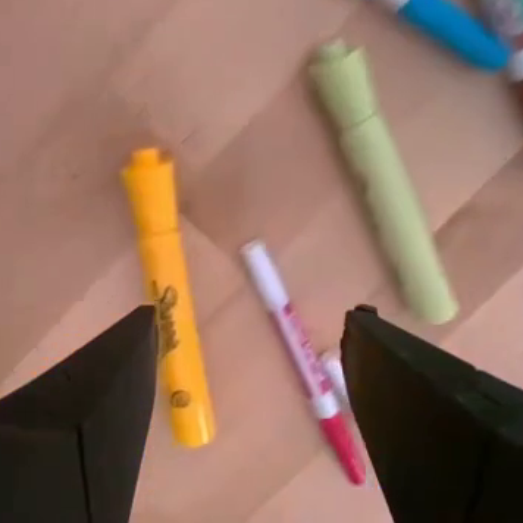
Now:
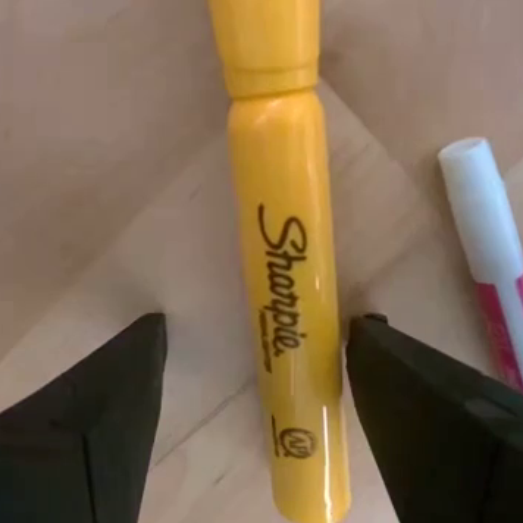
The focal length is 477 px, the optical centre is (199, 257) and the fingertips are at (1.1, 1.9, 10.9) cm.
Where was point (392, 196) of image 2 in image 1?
[223, 268]
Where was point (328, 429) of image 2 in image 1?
[198, 389]
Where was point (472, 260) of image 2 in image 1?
[263, 299]
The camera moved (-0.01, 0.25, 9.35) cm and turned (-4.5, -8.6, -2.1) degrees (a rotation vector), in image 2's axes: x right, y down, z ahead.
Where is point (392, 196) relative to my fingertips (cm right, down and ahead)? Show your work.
Same point in image 1: (223, 268)
Lens distortion: small
With the camera's turn undone = (223, 268) rotated by (4.5, 8.6, 2.1) degrees = (296, 233)
Disparity in x = 296 - 392 = -96 px
Pixels from centre = 296 - 199 = 97 px
Depth = (focal length × move right - pixels from centre × move ahead) / disparity = (477 × (-0.01) - 97 × 9.35) / (-96) = (-4.77 - 906.95) / (-96) = -911.72 / (-96) = 9.5 cm
Right of the camera = (x - centre x) × depth / focal length = (392 - 199) × 9.5 / 477 = 3.8 cm
Down from the camera = (y - centre y) × depth / focal length = (196 - 257) × 9.5 / 477 = -1.2 cm
Offset = (right, down, depth) - fingertips = (3.8, -1.2, 9.5) - (1.1, 1.9, 10.9) = (2.7, -3.1, -1.4) cm
Between the fingers? no
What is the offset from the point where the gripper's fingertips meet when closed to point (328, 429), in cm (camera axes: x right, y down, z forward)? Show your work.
Same point in image 1: (198, 389)
Lens distortion: small
With the camera's turn undone = (198, 389) rotated by (4.5, 8.6, 2.1) degrees = (265, 352)
Disparity in y = 352 - 429 = -77 px
Pixels from centre = 352 - 257 = 95 px
Depth = (focal length × move down - pixels from centre × move ahead) / disparity = (477 × 0.25 - 95 × 9.35) / (-77) = (119.25 - 888.25) / (-77) = -769 / (-77) = 10.0 cm
Right of the camera = (x - centre x) × depth / focal length = (328 - 199) × 10.0 / 477 = 2.7 cm
Down from the camera = (y - centre y) × depth / focal length = (429 - 257) × 10.0 / 477 = 3.6 cm
Offset = (right, down, depth) - fingertips = (2.7, 3.6, 10.0) - (1.1, 1.9, 10.9) = (1.6, 1.7, -0.9) cm
Between the fingers? maybe
